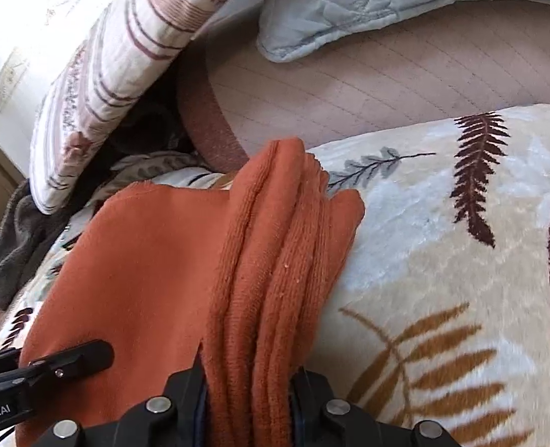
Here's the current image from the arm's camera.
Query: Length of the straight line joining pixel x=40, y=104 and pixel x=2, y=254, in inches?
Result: 14.0 inches
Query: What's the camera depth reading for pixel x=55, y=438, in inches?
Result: 1.9 inches
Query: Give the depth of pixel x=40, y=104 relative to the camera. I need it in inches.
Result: 18.4 inches
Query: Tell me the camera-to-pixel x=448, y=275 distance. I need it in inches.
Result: 6.8 inches
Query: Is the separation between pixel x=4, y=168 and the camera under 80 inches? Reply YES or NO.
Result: YES
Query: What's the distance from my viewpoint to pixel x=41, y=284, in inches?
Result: 17.2 inches
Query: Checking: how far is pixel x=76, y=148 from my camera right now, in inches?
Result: 13.3 inches
